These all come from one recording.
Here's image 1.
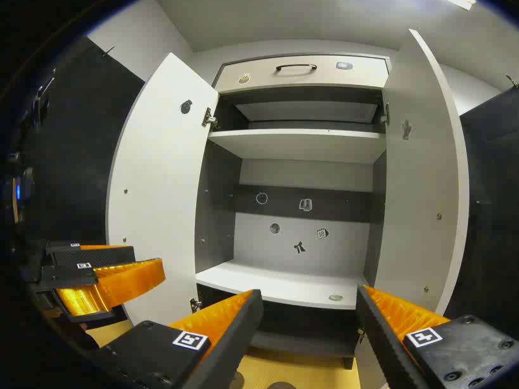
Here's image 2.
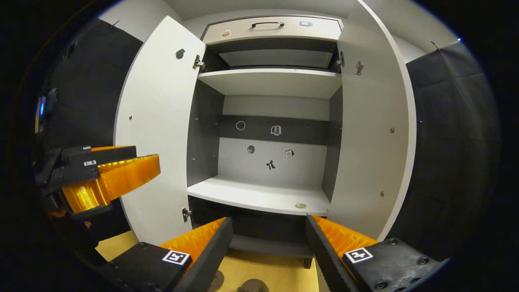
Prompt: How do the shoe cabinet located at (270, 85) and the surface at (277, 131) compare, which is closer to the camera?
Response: the shoe cabinet located at (270, 85)

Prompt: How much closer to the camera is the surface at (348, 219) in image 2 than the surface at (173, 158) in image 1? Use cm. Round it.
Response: 19 centimeters

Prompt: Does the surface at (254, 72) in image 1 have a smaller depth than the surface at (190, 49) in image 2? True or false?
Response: false

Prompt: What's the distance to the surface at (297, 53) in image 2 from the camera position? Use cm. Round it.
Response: roughly 54 centimeters

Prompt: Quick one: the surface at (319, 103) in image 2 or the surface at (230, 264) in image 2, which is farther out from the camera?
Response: the surface at (319, 103) in image 2

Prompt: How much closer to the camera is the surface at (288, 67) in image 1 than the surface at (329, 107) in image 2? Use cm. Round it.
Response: 15 centimeters

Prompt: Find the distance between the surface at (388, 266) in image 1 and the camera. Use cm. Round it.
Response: roughly 30 centimeters

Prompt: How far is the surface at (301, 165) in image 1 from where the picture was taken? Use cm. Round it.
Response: roughly 72 centimeters

